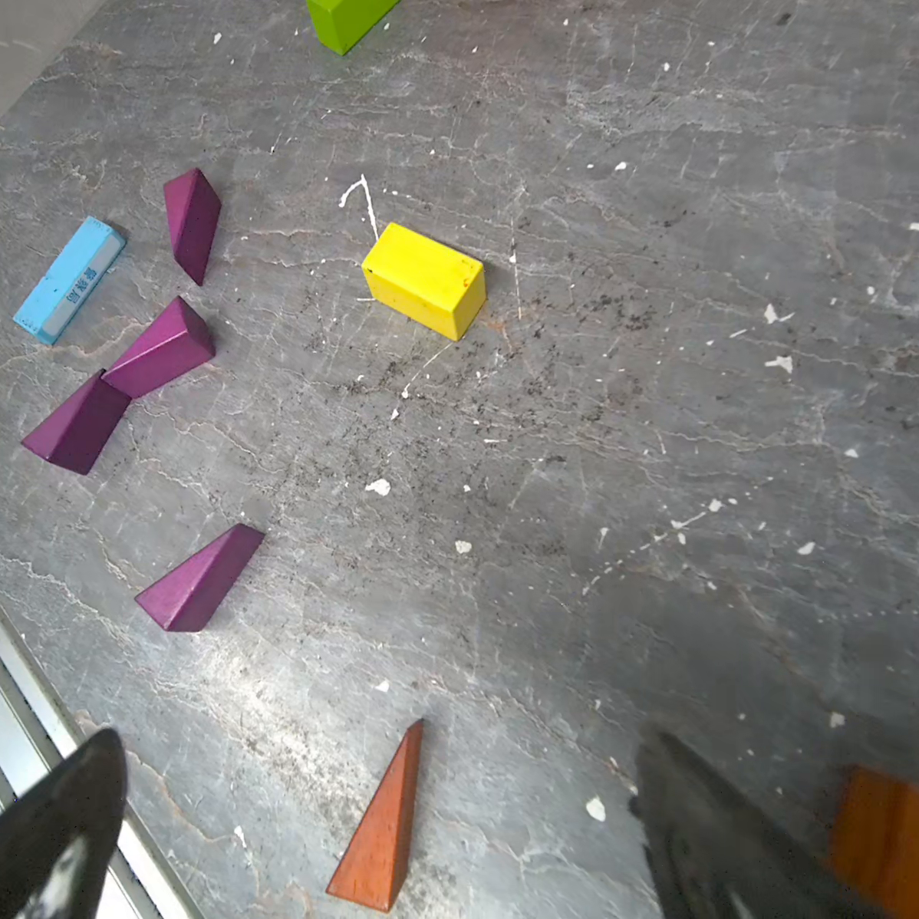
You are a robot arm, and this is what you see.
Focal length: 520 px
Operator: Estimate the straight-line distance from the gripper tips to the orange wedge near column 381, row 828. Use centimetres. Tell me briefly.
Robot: 13.1cm away.
